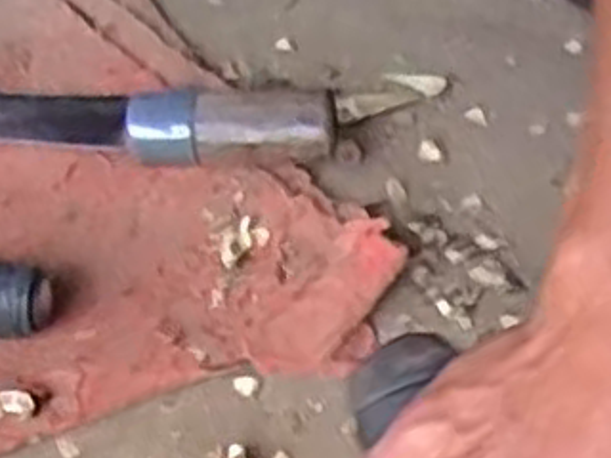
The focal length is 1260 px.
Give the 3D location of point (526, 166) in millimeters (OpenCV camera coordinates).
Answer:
(116, -33, 685)

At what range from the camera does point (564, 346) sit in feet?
1.14

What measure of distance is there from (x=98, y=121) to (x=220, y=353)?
164 millimetres

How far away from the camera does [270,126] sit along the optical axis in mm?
639

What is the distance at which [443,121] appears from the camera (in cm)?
71.3

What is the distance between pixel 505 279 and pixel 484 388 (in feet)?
0.92

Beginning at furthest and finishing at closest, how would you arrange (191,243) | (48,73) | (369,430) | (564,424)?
(48,73) → (191,243) → (369,430) → (564,424)

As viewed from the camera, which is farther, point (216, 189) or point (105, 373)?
point (216, 189)

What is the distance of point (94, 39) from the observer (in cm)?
74.5

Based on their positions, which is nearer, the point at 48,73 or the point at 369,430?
the point at 369,430

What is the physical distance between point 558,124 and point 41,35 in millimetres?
307

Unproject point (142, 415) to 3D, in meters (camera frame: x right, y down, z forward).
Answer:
(-0.072, 0.082, 0.558)

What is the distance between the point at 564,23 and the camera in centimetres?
78.9

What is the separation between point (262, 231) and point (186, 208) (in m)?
0.04

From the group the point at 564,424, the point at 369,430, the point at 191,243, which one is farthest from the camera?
the point at 191,243

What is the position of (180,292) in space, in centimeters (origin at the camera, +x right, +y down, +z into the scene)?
(-6.0, 3.1, 60.9)

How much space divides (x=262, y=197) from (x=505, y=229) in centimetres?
12.4

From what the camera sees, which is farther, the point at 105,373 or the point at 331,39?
the point at 331,39

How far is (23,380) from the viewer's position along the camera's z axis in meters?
0.55

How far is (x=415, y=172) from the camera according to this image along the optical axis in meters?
0.68

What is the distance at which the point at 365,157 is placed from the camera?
68.5cm

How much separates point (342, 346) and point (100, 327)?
0.11 metres

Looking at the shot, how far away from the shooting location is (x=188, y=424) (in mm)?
558
